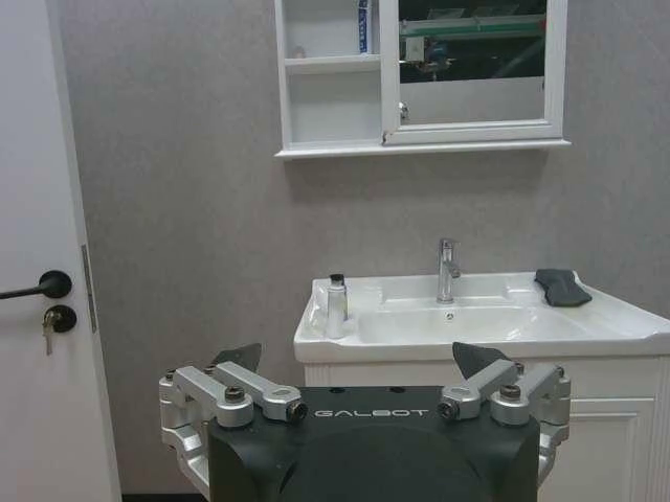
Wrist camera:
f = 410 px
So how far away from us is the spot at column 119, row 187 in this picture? 1257 mm
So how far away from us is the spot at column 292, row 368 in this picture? 1309 mm
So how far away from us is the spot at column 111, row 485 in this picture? 800 mm
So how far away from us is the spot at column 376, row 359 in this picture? 844 mm
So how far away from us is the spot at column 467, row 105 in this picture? 1116 mm
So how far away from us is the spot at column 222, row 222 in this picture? 1258 mm
